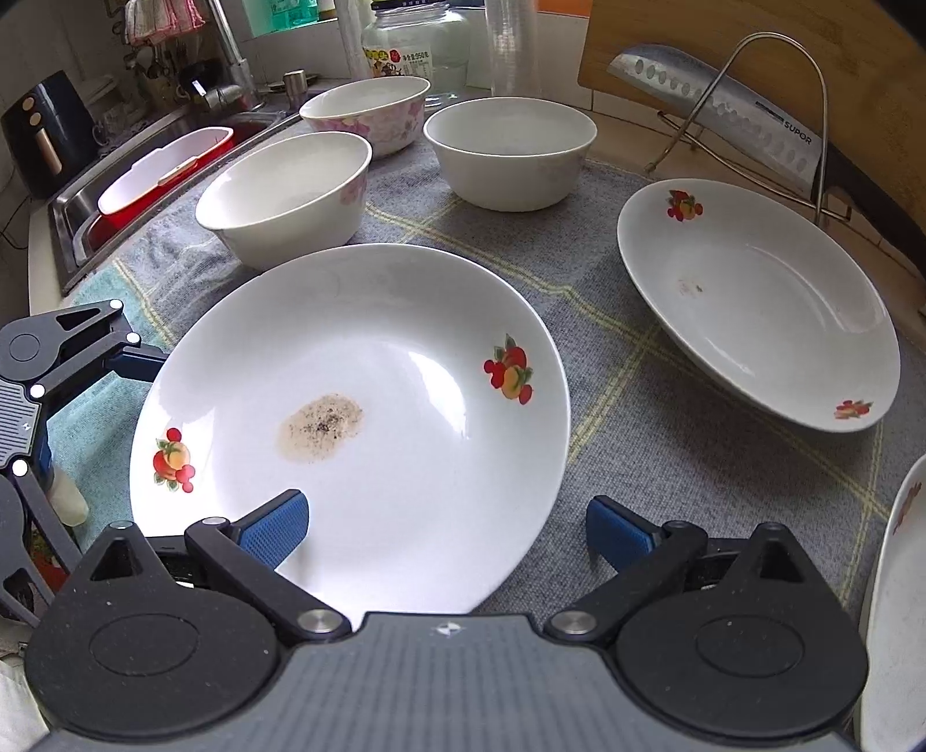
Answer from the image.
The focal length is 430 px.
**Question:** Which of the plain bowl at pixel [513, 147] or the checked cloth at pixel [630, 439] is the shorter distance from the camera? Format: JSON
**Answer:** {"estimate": "checked cloth"}

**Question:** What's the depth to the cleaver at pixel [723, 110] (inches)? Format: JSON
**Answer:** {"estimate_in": 8.0}

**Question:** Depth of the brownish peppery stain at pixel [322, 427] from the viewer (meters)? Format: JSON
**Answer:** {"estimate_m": 0.176}

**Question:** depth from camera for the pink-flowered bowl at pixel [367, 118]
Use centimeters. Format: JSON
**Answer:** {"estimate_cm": 26.4}

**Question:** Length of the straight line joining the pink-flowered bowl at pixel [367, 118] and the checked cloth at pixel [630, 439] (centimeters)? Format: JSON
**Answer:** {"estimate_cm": 27.7}

